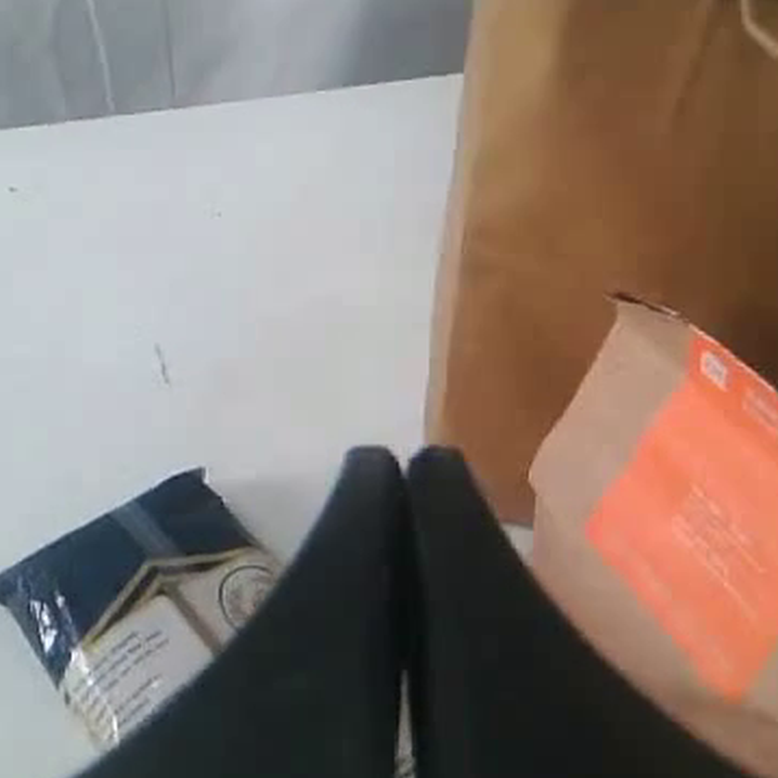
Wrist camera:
The bag at [776, 87], left of the hand or right of it? Answer: Right.
vertical distance from gripper axis to the bag at [776, 87] (tool frame)? Answer: Up by 0.005 m.
The bag at [776, 87]: how far in front of the fingers, along the direction the hand points? Answer: 0.201 m.
